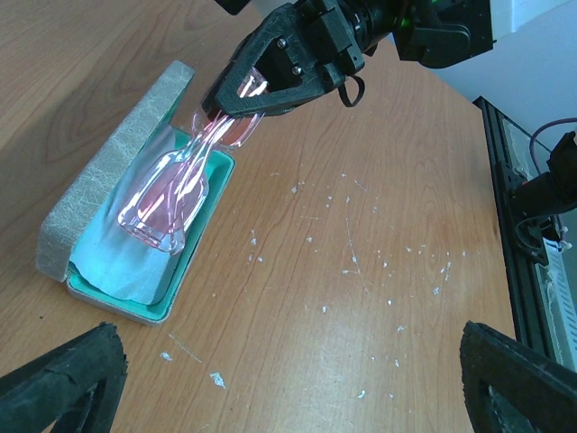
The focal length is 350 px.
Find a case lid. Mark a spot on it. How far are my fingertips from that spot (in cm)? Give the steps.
Where the fingertips would meet: pixel (290, 346), depth: about 9.5 cm
Case lid: pixel (77, 207), depth: about 16.9 cm
Forward = object depth - fingertip depth = 16.9 - 9.5 = 7.4 cm
Right of the fingertips: about -10.2 cm
Down from the fingertips: about -4.0 cm
Total distance = sqrt(forward^2 + right^2 + down^2) = sqrt(7.4^2 + (-10.2)^2 + (-4.0)^2) = 13.2 cm
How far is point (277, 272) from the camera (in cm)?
30.4
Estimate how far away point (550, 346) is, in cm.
43.4
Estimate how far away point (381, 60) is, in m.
0.621
